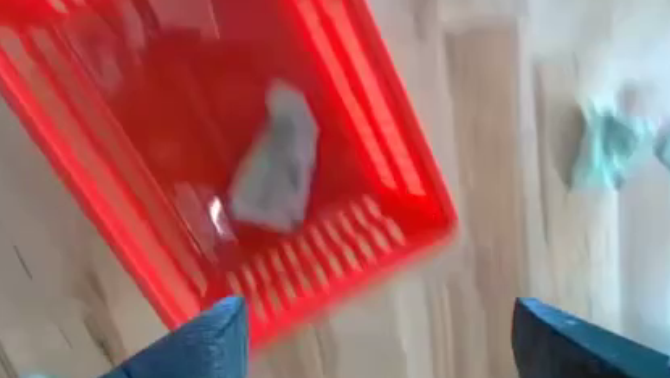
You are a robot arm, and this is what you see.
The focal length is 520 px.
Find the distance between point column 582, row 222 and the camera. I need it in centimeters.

28.5 centimeters

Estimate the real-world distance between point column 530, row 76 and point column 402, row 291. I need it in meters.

0.124 meters

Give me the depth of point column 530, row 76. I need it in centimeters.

26.1 centimeters

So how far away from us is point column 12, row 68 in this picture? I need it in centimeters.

16.2 centimeters

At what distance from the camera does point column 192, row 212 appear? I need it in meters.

0.234 meters

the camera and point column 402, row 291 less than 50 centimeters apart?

Yes

